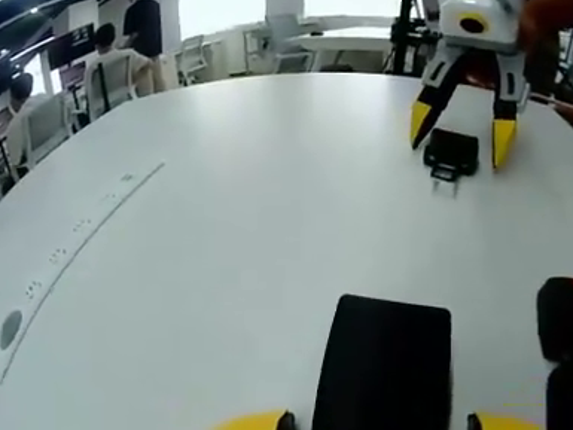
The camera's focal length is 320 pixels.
What is the distance between the surface at (395, 258) and the surface at (165, 48), measured point to point?
around 506.3 centimetres
distance from camera to the surface at (395, 258)?
around 18.2 centimetres
Could you work out the distance between the surface at (457, 277) and the surface at (209, 98)?
around 56.0 centimetres
